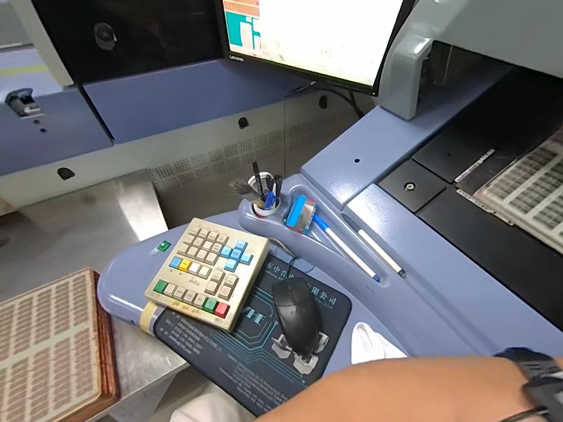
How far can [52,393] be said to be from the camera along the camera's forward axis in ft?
1.272

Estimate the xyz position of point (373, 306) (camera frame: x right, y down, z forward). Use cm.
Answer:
(13.7, 14.3, 37.3)

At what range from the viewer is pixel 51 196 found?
0.717 metres

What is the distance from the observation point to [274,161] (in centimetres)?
103.1

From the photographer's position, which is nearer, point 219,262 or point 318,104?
point 219,262

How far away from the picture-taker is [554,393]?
180 millimetres

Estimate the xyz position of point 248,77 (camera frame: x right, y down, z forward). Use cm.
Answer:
(-8.7, -35.6, 66.8)

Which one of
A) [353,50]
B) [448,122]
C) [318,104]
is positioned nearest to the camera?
[448,122]

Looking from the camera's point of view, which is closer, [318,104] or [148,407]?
[148,407]

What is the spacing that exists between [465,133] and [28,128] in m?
0.897

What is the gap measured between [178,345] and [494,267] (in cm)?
45.6

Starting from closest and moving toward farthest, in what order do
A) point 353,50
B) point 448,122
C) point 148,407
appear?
point 448,122 → point 353,50 → point 148,407

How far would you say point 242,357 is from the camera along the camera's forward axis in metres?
0.358

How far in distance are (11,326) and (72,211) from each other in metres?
0.393

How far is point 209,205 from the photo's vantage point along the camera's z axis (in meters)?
1.036

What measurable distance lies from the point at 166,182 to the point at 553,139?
955 mm

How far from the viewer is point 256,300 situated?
0.410 metres

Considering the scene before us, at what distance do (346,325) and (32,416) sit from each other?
1.587 ft

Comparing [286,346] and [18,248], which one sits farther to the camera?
[18,248]

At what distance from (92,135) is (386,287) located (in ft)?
2.566

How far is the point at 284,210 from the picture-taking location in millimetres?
468

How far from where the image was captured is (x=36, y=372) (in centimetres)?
40.6

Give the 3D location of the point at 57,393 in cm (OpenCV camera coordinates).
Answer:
(-34.7, 28.2, 38.8)
